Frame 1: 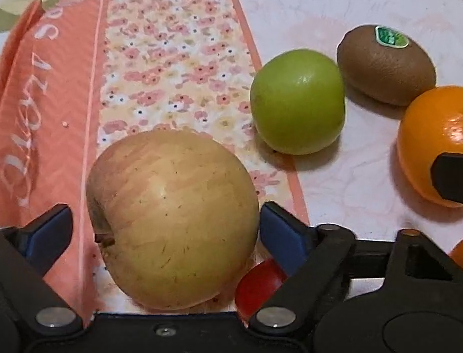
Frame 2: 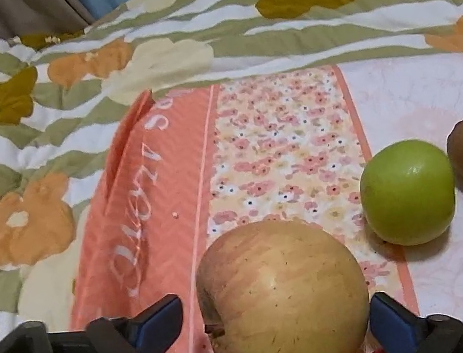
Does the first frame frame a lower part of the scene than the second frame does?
yes
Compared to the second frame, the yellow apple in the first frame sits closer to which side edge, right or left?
left
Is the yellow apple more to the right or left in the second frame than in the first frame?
right
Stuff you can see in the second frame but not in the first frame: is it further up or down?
up
